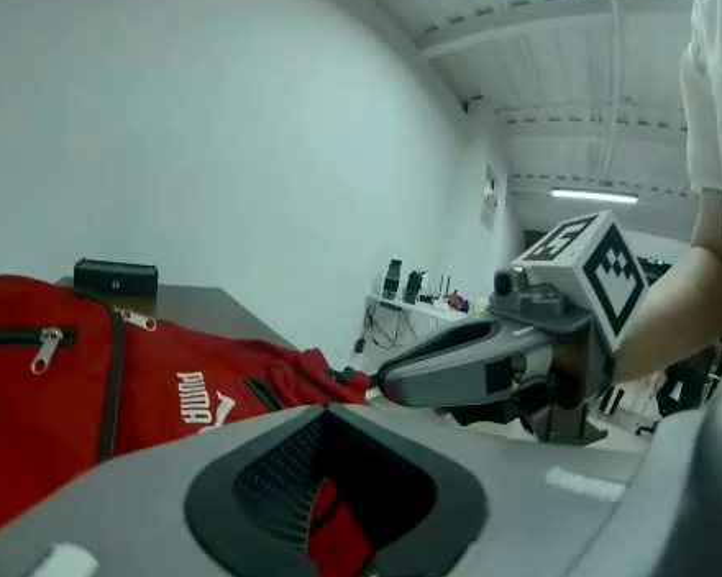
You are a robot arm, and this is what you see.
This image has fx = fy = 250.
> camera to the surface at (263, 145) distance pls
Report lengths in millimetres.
922 mm
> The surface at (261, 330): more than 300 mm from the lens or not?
Yes
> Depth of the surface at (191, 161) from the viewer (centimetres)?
73.0 cm
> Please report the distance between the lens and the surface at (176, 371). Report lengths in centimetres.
17.1 cm
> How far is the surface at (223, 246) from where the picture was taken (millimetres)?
903 mm
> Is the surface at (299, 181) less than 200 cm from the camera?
Yes
